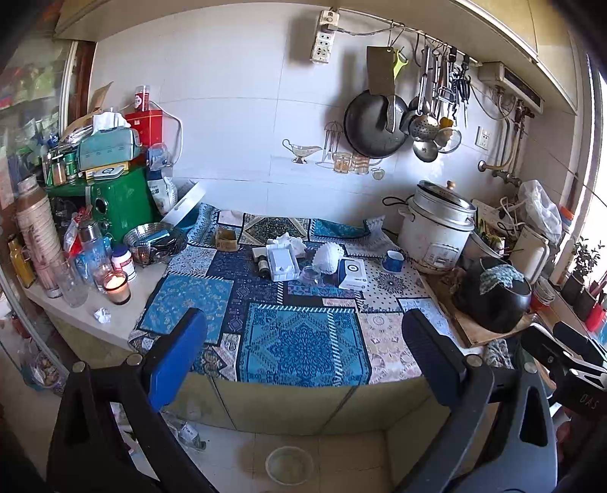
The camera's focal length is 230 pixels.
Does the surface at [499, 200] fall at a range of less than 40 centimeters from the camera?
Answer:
Nope
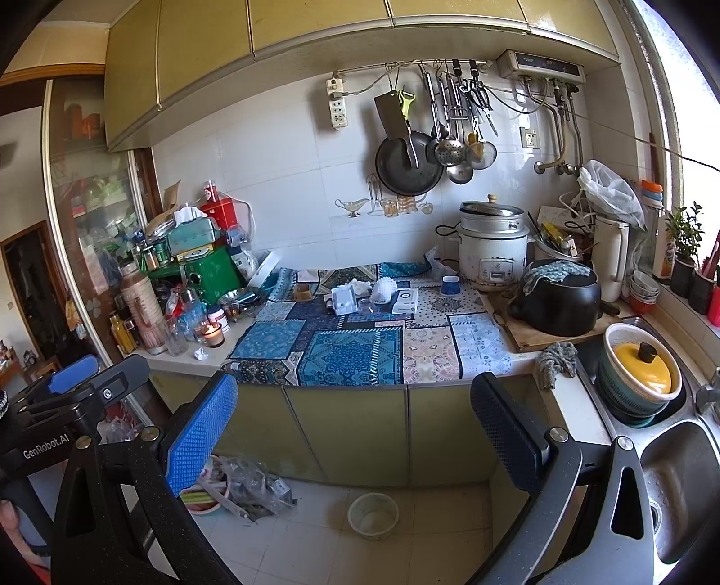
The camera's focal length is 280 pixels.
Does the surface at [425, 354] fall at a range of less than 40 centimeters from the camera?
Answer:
Nope
